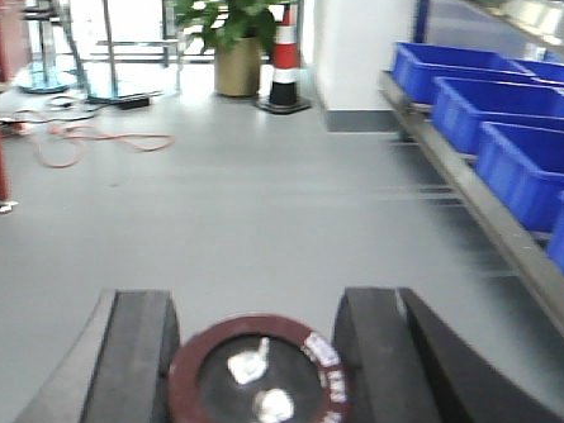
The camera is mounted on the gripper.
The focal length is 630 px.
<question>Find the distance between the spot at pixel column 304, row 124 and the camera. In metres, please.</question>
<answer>The camera is 3.067 metres from the spot at pixel column 304, row 124.</answer>
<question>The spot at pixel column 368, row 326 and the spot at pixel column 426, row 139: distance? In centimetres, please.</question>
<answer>Roughly 215.4 centimetres.</answer>
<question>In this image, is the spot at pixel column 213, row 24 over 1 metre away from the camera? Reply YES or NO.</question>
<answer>YES</answer>
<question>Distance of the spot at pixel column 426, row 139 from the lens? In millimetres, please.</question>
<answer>It's about 2189 millimetres away.</answer>
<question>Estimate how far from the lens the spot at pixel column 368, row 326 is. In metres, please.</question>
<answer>I'd estimate 0.109 metres.</answer>
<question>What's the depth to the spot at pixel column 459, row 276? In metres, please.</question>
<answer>The camera is 1.976 metres from the spot at pixel column 459, row 276.</answer>
